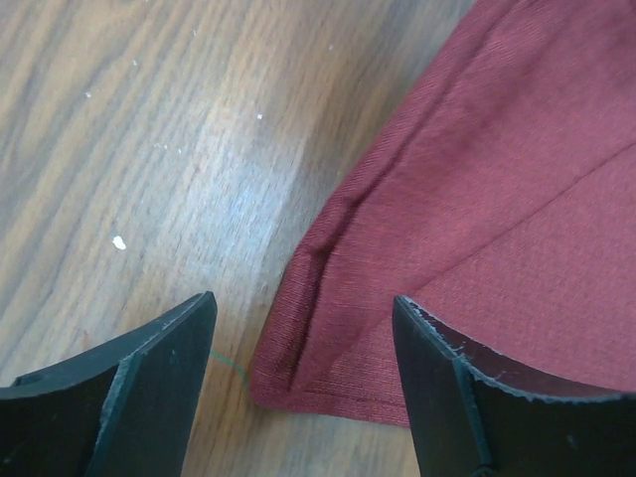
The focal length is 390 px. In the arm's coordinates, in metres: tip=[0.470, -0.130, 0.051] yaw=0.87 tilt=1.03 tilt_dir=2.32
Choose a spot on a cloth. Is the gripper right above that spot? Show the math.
Cloth: pixel (487, 209)
Going straight down, the gripper lands at: (294, 306)
Error right in the picture ≈ 0.104 m
Error up in the picture ≈ 0.052 m
Picture right, in the arm's axes = (cos(yaw), sin(yaw)) = (cos(0.87), sin(0.87)) = (0.645, 0.764)
Picture up, in the arm's axes = (-sin(yaw), cos(yaw)) = (-0.764, 0.645)
Move = error right × picture right + error up × picture up = 0.104 × (0.645, 0.764) + 0.052 × (-0.764, 0.645) = (0.027, 0.113) m
Goal = tip + move = (0.470, -0.130) + (0.027, 0.113) = (0.497, -0.017) m
Length of the move = √(0.027² + 0.113²) = 0.116 m
Lined up (within 0.02 m)? 0.116 ≥ 0.02, so no
